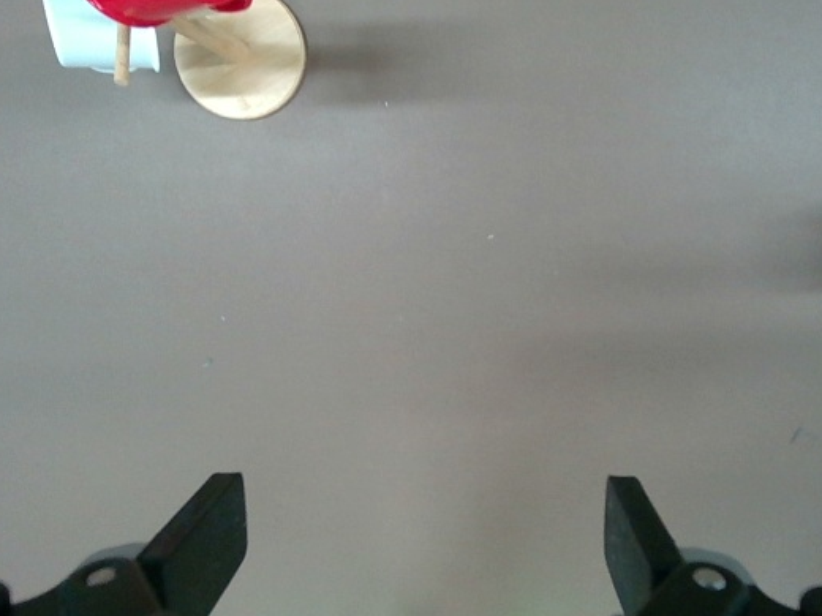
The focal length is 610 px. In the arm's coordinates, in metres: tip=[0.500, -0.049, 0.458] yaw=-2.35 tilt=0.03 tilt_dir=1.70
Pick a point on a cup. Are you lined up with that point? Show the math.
Cup: pixel (84, 33)
Going straight down, the gripper lands at: (462, 290)
Error right in the image ≈ -0.255 m
Error up in the image ≈ 0.210 m
Image right, in the arm's axes = (cos(yaw), sin(yaw)) = (cos(-2.35), sin(-2.35)) = (-0.703, -0.711)
Image up, in the arm's axes = (-sin(yaw), cos(yaw)) = (0.711, -0.703)
Move = error right × image right + error up × image up = -0.255 × (-0.703, -0.711) + 0.210 × (0.711, -0.703) = (0.329, 0.034) m
New position = tip + move = (0.500, -0.049) + (0.329, 0.034) = (0.829, -0.015) m
Distance to move = √(0.329² + 0.034²) = 0.331 m
Lined up (within 0.02 m)? 0.331 ≥ 0.02, so no
